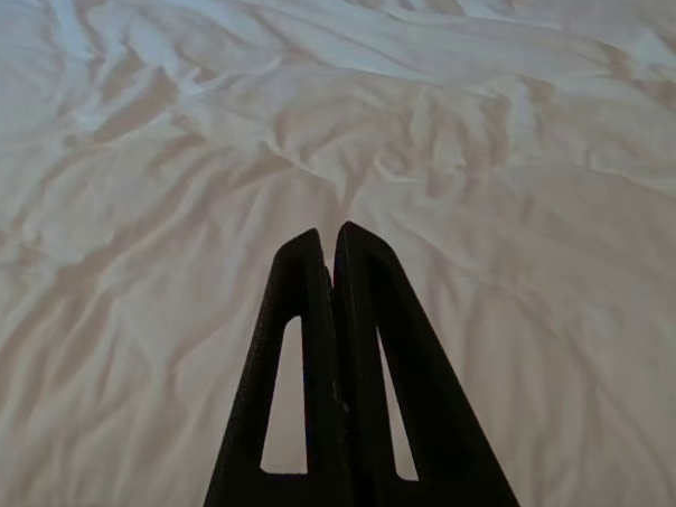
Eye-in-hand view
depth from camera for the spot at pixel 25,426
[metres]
0.387 m
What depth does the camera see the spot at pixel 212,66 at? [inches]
27.2 in
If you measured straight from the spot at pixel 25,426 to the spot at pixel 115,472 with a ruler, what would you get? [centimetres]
5.8 cm
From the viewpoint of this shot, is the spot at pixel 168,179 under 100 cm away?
Yes
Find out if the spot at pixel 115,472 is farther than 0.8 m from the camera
No
